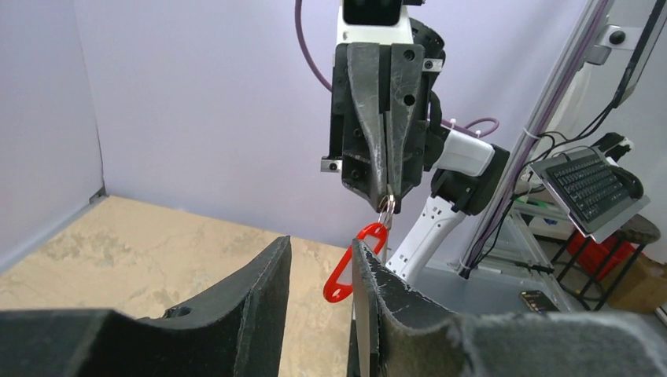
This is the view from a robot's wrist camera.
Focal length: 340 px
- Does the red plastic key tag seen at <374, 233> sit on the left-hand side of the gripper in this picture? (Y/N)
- N
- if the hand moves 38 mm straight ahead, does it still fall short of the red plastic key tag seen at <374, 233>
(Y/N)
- N
